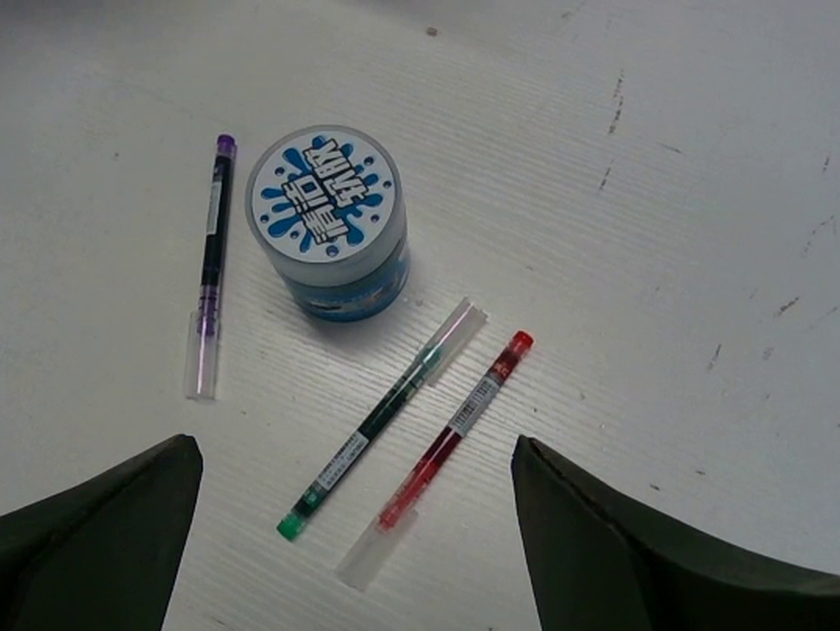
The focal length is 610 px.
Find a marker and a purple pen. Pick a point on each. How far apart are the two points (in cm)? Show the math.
Marker: at (366, 558), depth ≈ 28.1 cm
Purple pen: at (205, 320), depth ≈ 30.3 cm
Offset in the image plane ≈ 13.7 cm
Depth offset = 30.3 − 28.1 = 2.2 cm
Distance = √(offset in the image plane² + depth offset²) = √(13.7² + 2.2²) = 13.9 cm
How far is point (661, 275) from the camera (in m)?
0.299
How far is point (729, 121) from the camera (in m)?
0.313
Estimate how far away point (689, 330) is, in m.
0.292
